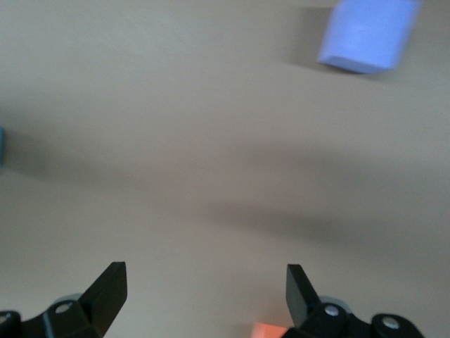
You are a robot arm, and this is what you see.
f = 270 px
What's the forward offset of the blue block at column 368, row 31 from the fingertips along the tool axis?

roughly 11.4 centimeters

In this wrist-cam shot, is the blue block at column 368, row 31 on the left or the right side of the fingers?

right

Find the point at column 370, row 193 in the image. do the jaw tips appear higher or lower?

lower

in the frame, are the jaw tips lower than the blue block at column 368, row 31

yes

